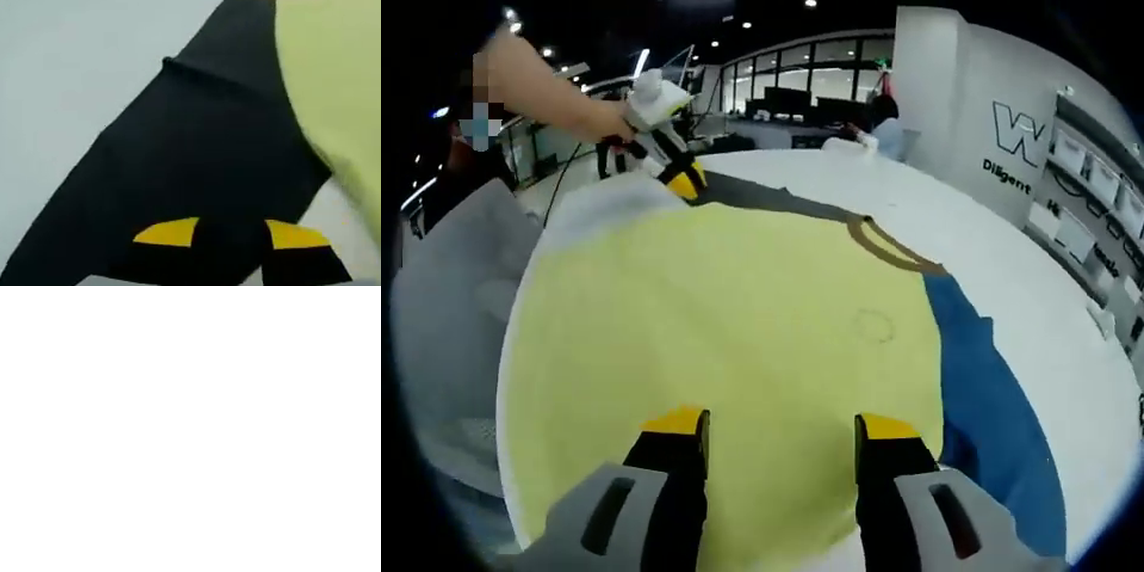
Prompt: How far does the white worktop located at column 76, row 22 sit from the spot at pixel column 207, row 124? Answer in a sentence.
Response: Between the spot at pixel column 207, row 124 and the white worktop located at column 76, row 22, the distance is 24.4 cm.

Prompt: Distance between the spot at pixel column 24, row 40 and the spot at pixel column 279, row 34 please
Answer in a sentence.
Response: Between the spot at pixel column 24, row 40 and the spot at pixel column 279, row 34, the distance is 35.3 cm.

Prompt: What's the z-distance of the spot at pixel column 279, row 34 from the camera? Answer in a sentence.
Response: The range from the camera to the spot at pixel column 279, row 34 is 18.9 cm.

Prompt: Given 50 cm, is the white worktop located at column 76, row 22 nearer the camera than that? True or false?
Response: True.

Prompt: Give the depth of the spot at pixel column 161, row 13 relative to the camera. Answer in a sentence.
Response: The distance between the camera and the spot at pixel column 161, row 13 comes out to 24.7 cm.

Prompt: How far from the camera would you say the spot at pixel column 24, row 40 is? Answer in a sentence.
Response: In this image, the depth of the spot at pixel column 24, row 40 is roughly 31.1 cm.

Prompt: Camera distance of the spot at pixel column 196, row 1? Answer in a sentence.
Response: The camera is separated from the spot at pixel column 196, row 1 by 24.5 cm.

Prompt: Estimate the distance between the camera and the spot at pixel column 292, row 80. Answer in a sentence.
Response: The spot at pixel column 292, row 80 lies at roughly 16.5 cm from the camera.

